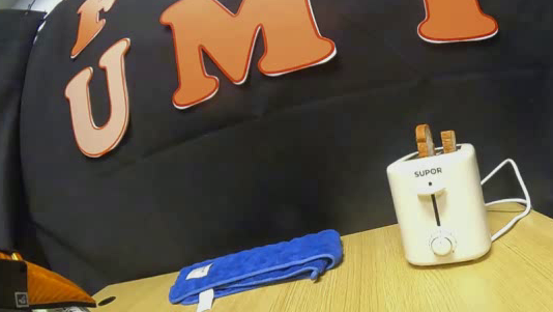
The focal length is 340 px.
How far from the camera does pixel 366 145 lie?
62.9 centimetres

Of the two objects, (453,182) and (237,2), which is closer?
(453,182)

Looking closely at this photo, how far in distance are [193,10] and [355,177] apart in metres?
0.585

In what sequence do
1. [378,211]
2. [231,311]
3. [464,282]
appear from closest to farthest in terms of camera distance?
1. [464,282]
2. [231,311]
3. [378,211]

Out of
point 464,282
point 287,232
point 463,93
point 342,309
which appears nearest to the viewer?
point 464,282

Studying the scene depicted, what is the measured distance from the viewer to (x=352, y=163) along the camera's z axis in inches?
25.30

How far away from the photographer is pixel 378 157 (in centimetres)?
62.5

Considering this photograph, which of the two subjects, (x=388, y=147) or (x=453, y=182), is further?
(x=388, y=147)

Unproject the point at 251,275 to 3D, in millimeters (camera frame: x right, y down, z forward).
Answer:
(-54, 233, 557)

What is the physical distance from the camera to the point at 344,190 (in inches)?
25.87

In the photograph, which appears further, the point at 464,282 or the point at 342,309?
the point at 342,309

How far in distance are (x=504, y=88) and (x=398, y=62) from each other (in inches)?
8.40

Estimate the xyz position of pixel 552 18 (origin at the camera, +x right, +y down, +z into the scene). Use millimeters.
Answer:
(490, -366, 446)

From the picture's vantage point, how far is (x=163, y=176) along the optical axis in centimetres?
76.7

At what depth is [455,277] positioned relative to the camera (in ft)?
1.099

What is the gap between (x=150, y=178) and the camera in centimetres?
77.7

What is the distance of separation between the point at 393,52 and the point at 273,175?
0.365 meters

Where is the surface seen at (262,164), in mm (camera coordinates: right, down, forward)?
(-29, 19, 700)

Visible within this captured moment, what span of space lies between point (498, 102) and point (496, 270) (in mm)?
390

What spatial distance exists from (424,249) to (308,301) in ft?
0.597

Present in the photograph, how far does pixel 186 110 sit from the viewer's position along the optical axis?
0.731 meters

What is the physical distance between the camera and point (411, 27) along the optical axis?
0.565m

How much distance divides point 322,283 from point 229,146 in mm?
386
